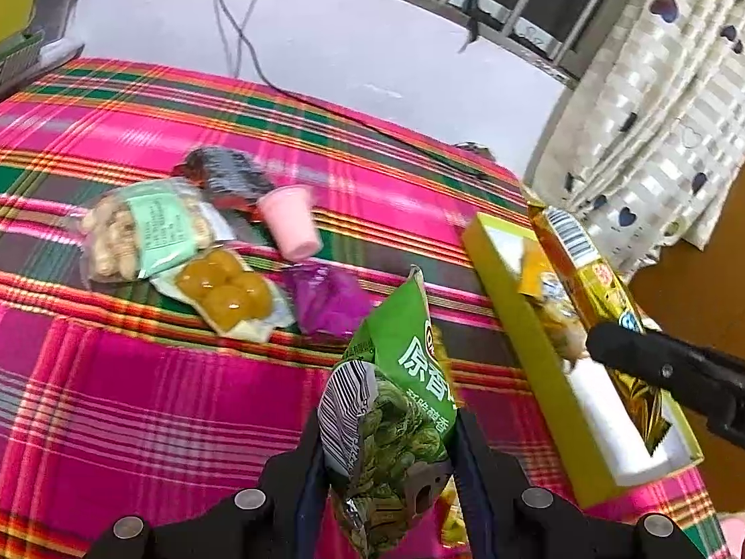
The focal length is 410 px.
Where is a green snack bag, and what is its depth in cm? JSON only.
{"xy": [385, 411], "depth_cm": 9.3}
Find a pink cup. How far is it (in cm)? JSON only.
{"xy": [284, 209], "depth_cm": 26.2}
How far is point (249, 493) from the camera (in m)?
0.078
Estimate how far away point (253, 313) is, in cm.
21.5
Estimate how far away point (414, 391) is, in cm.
10.5
